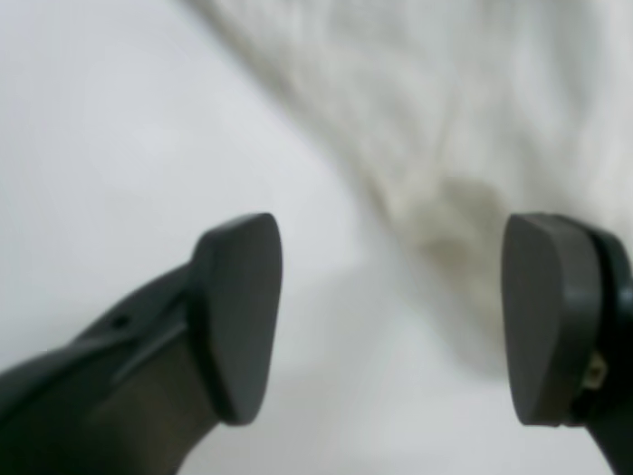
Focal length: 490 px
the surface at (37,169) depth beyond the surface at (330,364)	4 centimetres.
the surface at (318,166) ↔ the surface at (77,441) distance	12 centimetres.
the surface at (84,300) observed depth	24 centimetres.
